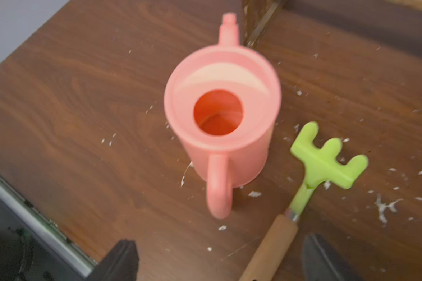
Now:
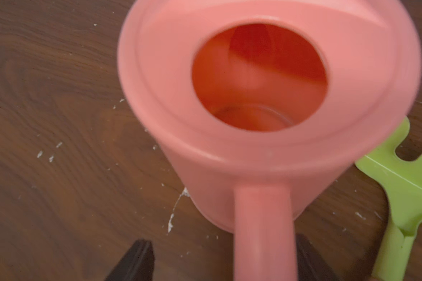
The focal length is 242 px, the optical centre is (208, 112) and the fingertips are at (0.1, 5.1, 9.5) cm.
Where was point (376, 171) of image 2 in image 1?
[302, 155]
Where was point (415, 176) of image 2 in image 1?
[322, 158]
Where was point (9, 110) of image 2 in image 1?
[80, 112]
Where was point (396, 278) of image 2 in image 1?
[299, 208]
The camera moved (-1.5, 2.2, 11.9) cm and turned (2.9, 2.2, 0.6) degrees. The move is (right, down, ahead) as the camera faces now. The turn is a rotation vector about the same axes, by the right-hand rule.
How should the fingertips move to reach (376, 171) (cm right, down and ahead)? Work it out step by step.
Same point in image 1: (302, 155)
Lens distortion: small
Corrected for the turn = (302, 155) rotated by (-2.9, -2.2, -0.6) degrees = (293, 166)
Disparity in x = 293 - 376 = -83 px
Pixels from centre = 293 - 208 = 85 px
Depth = (focal length * move right - pixels from centre * move ahead) / disparity = (242 * (-1.5) - 85 * 11.9) / (-83) = (-363 - 1011.5) / (-83) = -1374.5 / (-83) = 16.6 cm
Right of the camera ≈ 11.5 cm
Down from the camera ≈ 3.8 cm
Offset = (right, down, depth) - fingertips = (11.5, 3.8, 16.6) - (0.1, 5.1, 9.5) = (11.4, -1.3, 7.1) cm
Between the fingers? no
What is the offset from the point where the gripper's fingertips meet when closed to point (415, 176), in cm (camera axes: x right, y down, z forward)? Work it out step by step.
Same point in image 1: (322, 158)
Lens distortion: small
Corrected for the turn = (322, 158) rotated by (-2.9, -2.2, -0.6) degrees = (313, 169)
Disparity in x = 313 - 415 = -102 px
Pixels from centre = 313 - 208 = 105 px
Depth = (focal length * move right - pixels from centre * move ahead) / disparity = (242 * (-1.5) - 105 * 11.9) / (-102) = (-363 - 1249.5) / (-102) = -1612.5 / (-102) = 15.8 cm
Right of the camera ≈ 13.5 cm
Down from the camera ≈ 3.9 cm
Offset = (right, down, depth) - fingertips = (13.5, 3.9, 15.8) - (0.1, 5.1, 9.5) = (13.4, -1.2, 6.3) cm
Between the fingers? no
